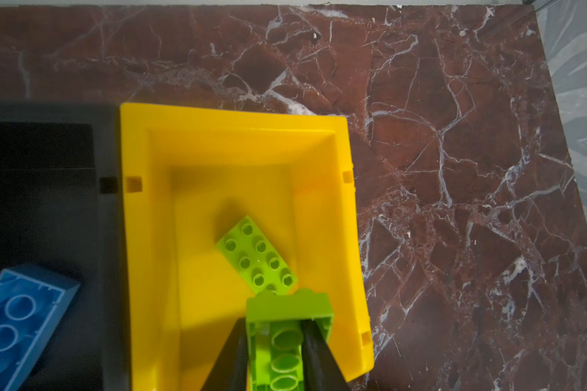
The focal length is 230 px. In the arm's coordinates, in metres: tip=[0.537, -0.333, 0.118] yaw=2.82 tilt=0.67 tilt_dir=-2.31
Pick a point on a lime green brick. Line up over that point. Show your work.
Lime green brick: pixel (251, 254)
Going straight down, the gripper lands at: (275, 330)
Gap right in the picture ≈ 0.004 m
Gap up in the picture ≈ 0.025 m
Picture right, in the arm's axes = (cos(yaw), sin(yaw)) = (cos(2.82), sin(2.82)) = (-0.949, 0.316)
Picture up, in the arm's axes = (-sin(yaw), cos(yaw)) = (-0.316, -0.949)
Move = gap right * picture right + gap up * picture up = 0.004 * (-0.949, 0.316) + 0.025 * (-0.316, -0.949) = (-0.012, -0.022) m
New position = tip + move = (0.537, -0.333) + (-0.012, -0.022) = (0.525, -0.355) m
Distance to move = sqrt((-0.012)^2 + (-0.022)^2) = 0.025 m
Lined up before moving (within 0.02 m)? 0.025 >= 0.02, so no
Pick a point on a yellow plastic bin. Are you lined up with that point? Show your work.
Yellow plastic bin: pixel (212, 166)
Going straight down, the gripper lands at: (275, 330)
Gap right in the picture ≈ -0.024 m
Gap up in the picture ≈ 0.088 m
Picture right, in the arm's axes = (cos(yaw), sin(yaw)) = (cos(2.82), sin(2.82)) = (-0.949, 0.316)
Picture up, in the arm's axes = (-sin(yaw), cos(yaw)) = (-0.316, -0.949)
Move = gap right * picture right + gap up * picture up = -0.024 * (-0.949, 0.316) + 0.088 * (-0.316, -0.949) = (-0.005, -0.091) m
New position = tip + move = (0.537, -0.333) + (-0.005, -0.091) = (0.532, -0.424) m
Distance to move = sqrt((-0.005)^2 + (-0.091)^2) = 0.091 m
Lined up (within 0.02 m)? 0.091 >= 0.02, so no
